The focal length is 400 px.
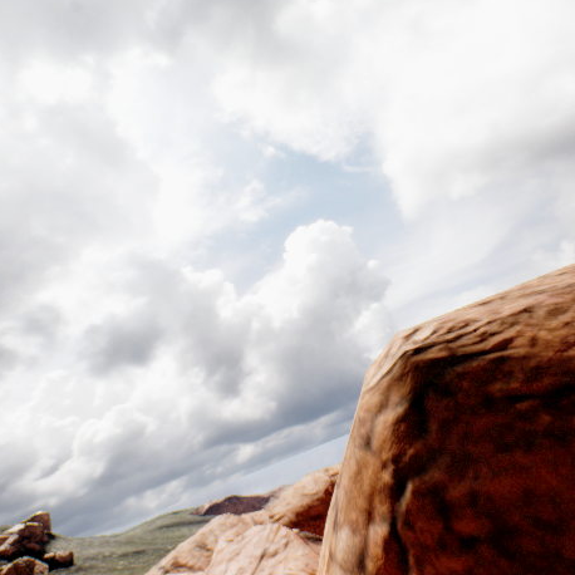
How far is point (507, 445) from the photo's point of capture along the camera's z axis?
12.3 ft

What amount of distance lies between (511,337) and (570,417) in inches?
48.7

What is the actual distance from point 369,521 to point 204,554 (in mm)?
29287

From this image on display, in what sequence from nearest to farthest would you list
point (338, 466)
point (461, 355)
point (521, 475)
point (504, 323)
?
1. point (521, 475)
2. point (461, 355)
3. point (504, 323)
4. point (338, 466)

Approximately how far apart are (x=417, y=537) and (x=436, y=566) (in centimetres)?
25

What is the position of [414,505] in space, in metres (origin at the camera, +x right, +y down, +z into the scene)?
(1.23, 2.04, 4.00)

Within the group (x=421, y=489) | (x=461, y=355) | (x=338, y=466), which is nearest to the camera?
(x=421, y=489)

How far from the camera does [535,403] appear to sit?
381cm

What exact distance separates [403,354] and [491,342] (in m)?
1.04

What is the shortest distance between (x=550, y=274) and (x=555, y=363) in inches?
247

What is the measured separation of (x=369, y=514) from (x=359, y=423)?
91 centimetres

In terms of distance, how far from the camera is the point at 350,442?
17.8ft

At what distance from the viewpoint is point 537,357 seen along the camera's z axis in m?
4.16

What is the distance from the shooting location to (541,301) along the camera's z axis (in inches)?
217

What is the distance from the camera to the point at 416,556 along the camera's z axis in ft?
13.0

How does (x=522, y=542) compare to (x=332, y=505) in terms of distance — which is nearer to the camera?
(x=522, y=542)

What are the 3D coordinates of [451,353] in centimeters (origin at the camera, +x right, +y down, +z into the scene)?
(190, 74, 462)

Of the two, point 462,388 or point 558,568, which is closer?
point 558,568

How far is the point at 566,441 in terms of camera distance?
351 cm

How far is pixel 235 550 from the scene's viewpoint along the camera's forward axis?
20.5m

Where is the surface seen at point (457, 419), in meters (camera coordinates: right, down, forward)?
(1.72, 1.30, 4.09)

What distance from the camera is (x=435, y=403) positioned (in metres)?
4.29

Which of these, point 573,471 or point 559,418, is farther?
point 559,418
